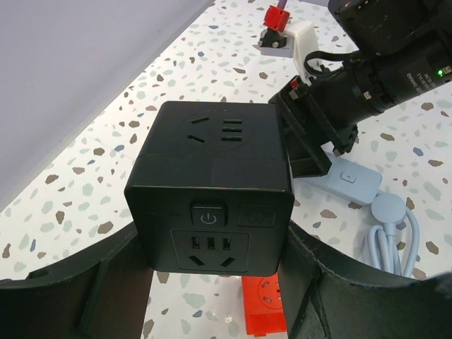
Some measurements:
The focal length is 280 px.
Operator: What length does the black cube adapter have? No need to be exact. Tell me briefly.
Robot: Approximately 3 inches.
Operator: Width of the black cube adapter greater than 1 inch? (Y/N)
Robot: Y
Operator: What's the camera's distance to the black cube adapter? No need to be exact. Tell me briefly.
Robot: About 4 inches from the camera.
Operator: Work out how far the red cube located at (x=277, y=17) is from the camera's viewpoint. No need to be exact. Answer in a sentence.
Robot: Its depth is about 10 inches.
